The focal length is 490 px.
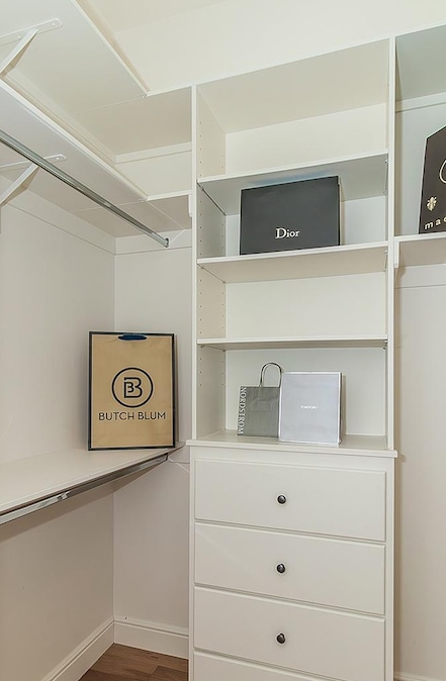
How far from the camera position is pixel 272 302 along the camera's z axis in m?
1.99

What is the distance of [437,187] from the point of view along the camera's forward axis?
165 centimetres

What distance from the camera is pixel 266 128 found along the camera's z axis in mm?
2072

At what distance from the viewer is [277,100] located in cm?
187

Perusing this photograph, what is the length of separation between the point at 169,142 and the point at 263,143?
1.40 feet

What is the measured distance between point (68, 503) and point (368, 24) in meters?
2.14

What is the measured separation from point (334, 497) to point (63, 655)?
4.09 ft

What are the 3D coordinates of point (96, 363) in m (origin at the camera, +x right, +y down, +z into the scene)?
(-0.50, 0.09, 1.96)

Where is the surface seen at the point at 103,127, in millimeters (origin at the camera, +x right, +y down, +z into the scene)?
(-488, -863, 2085)

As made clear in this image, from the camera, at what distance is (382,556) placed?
1440 mm

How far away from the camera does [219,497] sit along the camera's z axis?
1.63 metres

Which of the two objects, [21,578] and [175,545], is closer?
[21,578]

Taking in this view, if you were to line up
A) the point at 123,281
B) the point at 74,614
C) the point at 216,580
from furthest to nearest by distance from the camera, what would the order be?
the point at 123,281, the point at 74,614, the point at 216,580

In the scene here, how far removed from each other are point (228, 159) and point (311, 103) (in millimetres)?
399

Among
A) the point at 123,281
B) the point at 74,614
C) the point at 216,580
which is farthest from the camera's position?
the point at 123,281

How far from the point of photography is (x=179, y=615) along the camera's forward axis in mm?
2061

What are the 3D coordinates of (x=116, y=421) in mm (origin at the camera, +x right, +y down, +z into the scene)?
(-424, 328, 1948)

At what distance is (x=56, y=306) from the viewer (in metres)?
1.89

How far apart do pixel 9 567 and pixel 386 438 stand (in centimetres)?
131

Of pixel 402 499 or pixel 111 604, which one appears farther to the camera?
pixel 111 604

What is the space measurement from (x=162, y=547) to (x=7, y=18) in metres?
1.97

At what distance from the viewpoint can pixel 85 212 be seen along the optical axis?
1.99 metres

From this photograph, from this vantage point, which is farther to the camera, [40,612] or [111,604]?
[111,604]
